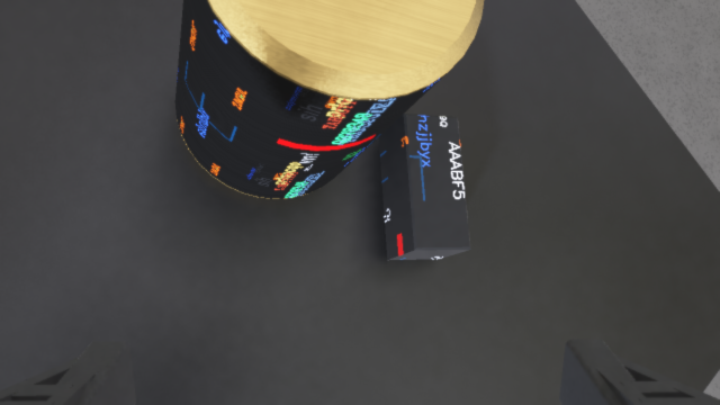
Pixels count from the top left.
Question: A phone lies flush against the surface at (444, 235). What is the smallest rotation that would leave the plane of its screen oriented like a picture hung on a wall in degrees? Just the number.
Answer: 90

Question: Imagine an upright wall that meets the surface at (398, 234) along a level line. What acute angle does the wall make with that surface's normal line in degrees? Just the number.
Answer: 90

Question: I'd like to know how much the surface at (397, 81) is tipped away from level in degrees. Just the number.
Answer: 45

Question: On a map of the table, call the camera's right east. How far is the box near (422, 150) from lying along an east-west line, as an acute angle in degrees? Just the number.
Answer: 86

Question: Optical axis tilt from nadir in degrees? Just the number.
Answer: 23

